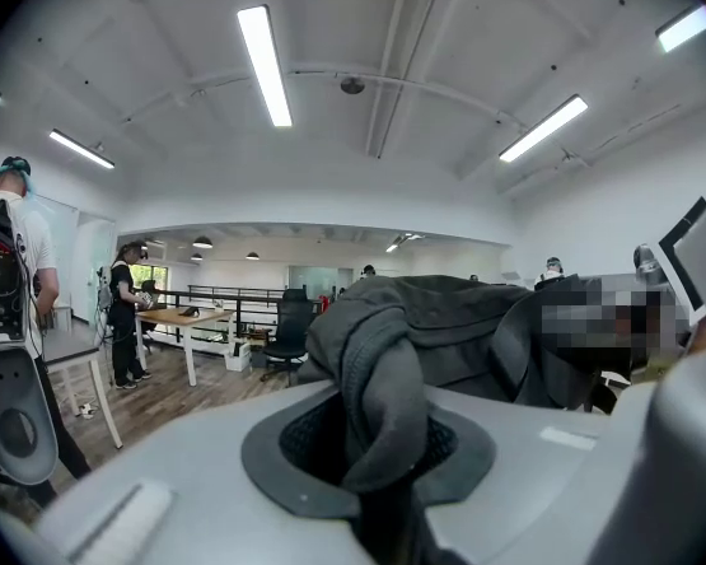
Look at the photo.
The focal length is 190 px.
Estimate the distance between the camera and the spot at (373, 261). Report lengths in metres. Round it.
Answer:
About 5.2 m.
How far are the spot at (211, 337) and the spot at (336, 148) from each other? Report lengths in metres. Round it.
Answer:
About 3.8 m.
Between the spot at (237, 253) and the spot at (327, 227), what's the distance? Report lengths in metres. Round it.
Answer:
About 3.4 m.
Compute the depth of the spot at (252, 122) in camera coordinates. Report lengths in metres. Round it.
Answer:
About 2.3 m.
